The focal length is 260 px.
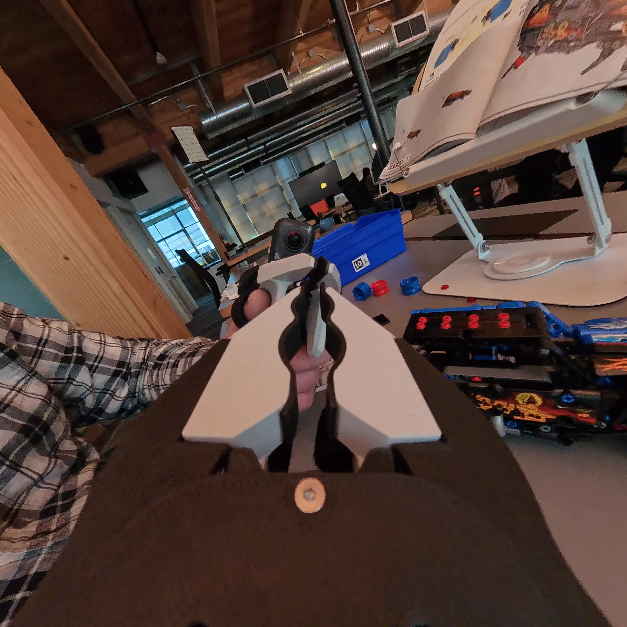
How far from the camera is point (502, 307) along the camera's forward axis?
176 millimetres

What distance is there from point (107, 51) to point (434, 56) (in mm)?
4561

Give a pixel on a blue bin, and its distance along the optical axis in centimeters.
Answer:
(359,244), 60.6 centimeters

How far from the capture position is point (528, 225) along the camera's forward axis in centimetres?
47.3

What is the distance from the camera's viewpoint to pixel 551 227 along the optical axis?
42.9 cm

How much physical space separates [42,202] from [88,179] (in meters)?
5.08

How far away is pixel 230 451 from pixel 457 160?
37.0 centimetres

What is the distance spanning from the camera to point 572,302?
0.27 metres

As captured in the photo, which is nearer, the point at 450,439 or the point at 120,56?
the point at 450,439

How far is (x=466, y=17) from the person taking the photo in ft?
1.19

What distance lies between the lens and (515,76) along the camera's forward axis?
0.24 meters

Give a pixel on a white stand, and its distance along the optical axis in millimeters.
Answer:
[541,268], 330 millimeters

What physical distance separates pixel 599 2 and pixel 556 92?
6.4 cm

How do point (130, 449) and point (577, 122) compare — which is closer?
point (130, 449)

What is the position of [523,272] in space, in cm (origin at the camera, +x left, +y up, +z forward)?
(-27.0, 5.2, 33.8)

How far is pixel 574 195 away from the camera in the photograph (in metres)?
1.62

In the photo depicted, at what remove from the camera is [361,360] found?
0.279 feet

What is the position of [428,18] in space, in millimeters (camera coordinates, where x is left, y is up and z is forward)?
(-1886, 4829, 4310)

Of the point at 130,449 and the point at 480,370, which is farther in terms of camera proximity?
the point at 480,370
